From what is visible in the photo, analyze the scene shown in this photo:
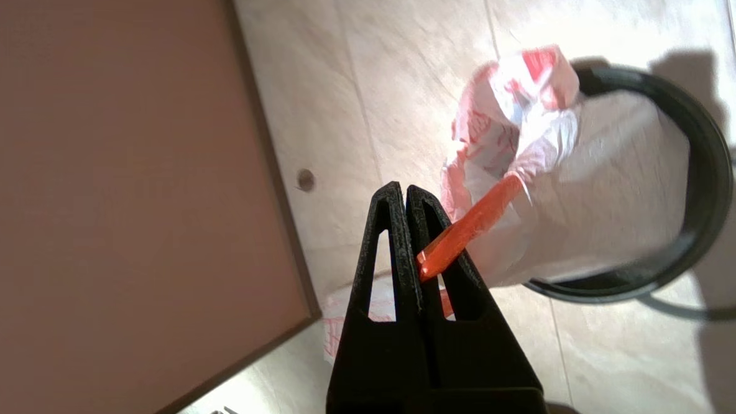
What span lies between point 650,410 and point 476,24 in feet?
2.443

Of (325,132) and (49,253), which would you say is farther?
(325,132)

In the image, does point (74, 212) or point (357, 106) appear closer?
point (74, 212)

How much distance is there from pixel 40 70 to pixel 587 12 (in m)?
0.901

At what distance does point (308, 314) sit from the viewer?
105.1 cm

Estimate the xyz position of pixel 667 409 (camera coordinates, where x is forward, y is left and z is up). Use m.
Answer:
(0.652, -0.504, -0.341)

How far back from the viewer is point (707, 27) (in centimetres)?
53.3

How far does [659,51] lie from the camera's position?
1.861ft

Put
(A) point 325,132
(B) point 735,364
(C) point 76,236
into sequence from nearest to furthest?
(B) point 735,364, (C) point 76,236, (A) point 325,132

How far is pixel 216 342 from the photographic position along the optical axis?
847mm

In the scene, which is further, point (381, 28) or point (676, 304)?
point (381, 28)

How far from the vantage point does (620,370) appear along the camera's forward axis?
684mm

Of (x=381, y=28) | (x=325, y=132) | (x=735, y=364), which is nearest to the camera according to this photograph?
(x=735, y=364)

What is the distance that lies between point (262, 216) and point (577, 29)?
0.757 m

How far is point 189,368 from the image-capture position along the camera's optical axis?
2.619 ft

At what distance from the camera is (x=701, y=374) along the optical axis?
615mm

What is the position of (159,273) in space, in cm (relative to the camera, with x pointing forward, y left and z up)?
(78.2, 40.9, -13.0)

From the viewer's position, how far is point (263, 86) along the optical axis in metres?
1.046

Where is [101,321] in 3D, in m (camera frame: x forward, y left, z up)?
(0.692, 0.466, -0.199)

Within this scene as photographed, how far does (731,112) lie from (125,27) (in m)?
1.046

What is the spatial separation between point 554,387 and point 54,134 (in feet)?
3.345

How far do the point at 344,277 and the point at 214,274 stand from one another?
0.318 meters

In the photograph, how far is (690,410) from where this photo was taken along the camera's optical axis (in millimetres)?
633
